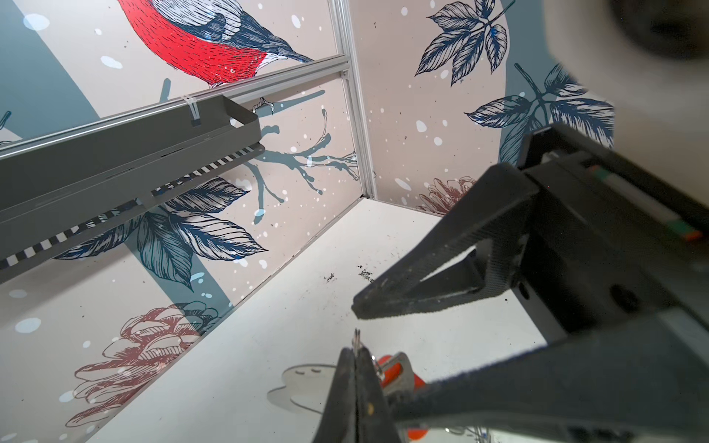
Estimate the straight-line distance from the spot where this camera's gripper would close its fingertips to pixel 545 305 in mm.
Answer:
83

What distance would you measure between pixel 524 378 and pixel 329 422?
0.164 ft

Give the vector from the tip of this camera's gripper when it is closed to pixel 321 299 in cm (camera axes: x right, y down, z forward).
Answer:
(-7.3, 12.9, 48.4)

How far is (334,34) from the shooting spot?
69.8 centimetres

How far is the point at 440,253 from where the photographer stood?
93 mm

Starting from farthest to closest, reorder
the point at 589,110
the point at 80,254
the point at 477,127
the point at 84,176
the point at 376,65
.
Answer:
the point at 376,65, the point at 477,127, the point at 589,110, the point at 80,254, the point at 84,176

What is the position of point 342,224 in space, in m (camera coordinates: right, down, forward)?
(-0.033, 0.024, 0.803)

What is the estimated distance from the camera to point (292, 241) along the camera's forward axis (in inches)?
29.57

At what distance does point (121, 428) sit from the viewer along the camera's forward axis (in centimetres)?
43.6

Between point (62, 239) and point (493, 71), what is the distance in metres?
0.755

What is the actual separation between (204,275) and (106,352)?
0.196 m

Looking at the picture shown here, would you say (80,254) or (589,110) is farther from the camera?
(589,110)

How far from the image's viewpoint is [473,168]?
665 millimetres

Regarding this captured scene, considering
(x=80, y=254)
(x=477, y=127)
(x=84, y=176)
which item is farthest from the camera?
(x=477, y=127)

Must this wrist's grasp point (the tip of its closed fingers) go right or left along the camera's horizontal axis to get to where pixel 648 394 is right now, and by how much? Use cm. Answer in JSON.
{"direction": "right", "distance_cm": 6.1}

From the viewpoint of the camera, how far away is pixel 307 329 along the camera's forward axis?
0.521 m

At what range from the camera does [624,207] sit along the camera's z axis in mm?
72

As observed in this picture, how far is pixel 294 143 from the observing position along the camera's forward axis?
688 mm

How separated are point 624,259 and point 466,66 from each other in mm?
612

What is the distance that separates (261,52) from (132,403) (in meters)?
0.714

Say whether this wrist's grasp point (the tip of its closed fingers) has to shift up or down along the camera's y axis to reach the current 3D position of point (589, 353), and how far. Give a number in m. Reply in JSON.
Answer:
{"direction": "up", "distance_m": 0.021}

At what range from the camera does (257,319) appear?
22.30 inches

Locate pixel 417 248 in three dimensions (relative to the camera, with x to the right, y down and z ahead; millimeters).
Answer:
(25, 12, 97)

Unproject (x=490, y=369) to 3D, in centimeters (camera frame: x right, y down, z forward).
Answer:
(3.7, 3.9, 6.8)

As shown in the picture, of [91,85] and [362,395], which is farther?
[91,85]

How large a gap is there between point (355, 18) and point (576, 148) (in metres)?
0.742

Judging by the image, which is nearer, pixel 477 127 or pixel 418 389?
pixel 418 389
